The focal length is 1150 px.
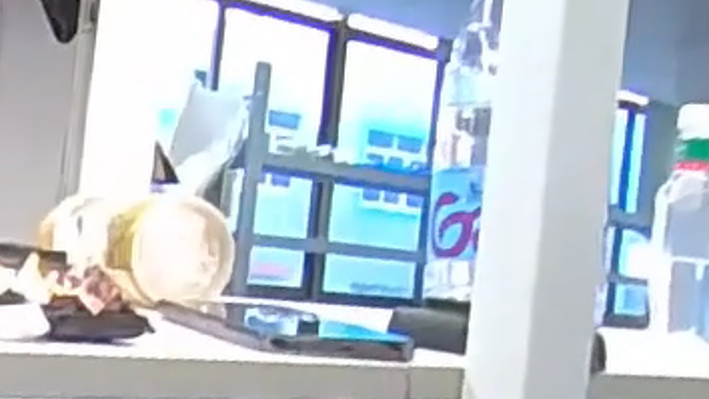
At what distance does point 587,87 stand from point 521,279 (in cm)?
8.7

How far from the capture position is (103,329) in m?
0.43

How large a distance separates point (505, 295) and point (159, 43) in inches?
17.67

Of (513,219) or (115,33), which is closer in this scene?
(513,219)

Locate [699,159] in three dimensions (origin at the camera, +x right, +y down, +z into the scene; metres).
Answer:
(0.280, -0.032, 0.934)

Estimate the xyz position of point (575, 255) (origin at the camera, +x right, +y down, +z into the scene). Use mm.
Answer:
(95, 24, 494)

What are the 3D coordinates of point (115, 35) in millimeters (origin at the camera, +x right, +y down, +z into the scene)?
(-177, -121, 855)

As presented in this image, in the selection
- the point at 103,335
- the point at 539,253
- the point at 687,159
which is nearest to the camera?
the point at 103,335

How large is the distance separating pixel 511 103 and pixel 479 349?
0.357ft

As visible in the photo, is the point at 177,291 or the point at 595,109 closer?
the point at 595,109

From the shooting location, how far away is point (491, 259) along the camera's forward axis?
507 mm

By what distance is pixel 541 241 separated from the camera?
0.49 m

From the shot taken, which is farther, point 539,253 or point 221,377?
point 221,377

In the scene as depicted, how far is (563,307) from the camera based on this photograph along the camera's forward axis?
489mm

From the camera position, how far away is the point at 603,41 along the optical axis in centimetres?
49.7

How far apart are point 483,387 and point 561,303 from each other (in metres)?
0.05

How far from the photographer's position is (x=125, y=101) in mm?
850

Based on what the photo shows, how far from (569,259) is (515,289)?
0.03 meters

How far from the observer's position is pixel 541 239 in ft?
1.60

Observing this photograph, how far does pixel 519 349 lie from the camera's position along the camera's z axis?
48.7 centimetres

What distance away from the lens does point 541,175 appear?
48.9 cm

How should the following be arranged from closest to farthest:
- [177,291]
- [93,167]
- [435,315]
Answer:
[435,315]
[177,291]
[93,167]

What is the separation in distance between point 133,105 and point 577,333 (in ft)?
1.51
